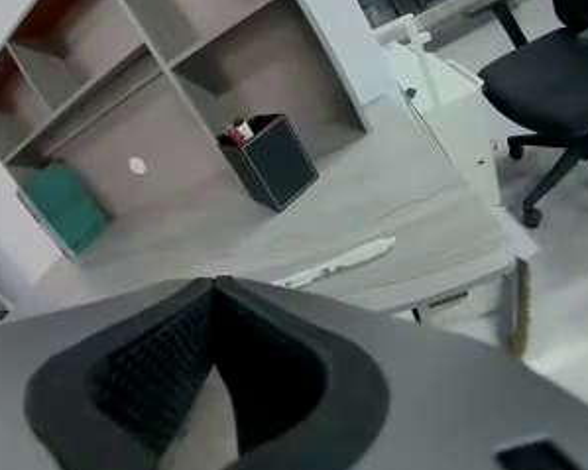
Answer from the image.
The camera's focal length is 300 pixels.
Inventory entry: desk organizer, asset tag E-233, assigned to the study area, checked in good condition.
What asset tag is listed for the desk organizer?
E-233
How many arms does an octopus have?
An octopus has eight arms.
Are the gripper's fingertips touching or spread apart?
They look closed, with tips touching
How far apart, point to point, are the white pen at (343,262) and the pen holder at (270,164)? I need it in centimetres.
about 16.8 centimeters
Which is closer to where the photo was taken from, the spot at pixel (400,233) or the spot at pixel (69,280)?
the spot at pixel (400,233)
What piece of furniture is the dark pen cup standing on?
A wood-grain desk
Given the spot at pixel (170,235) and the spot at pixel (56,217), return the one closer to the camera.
the spot at pixel (170,235)
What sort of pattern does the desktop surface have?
It has a pale, streaky wood-grain pattern.
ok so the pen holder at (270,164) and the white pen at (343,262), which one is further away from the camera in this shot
the pen holder
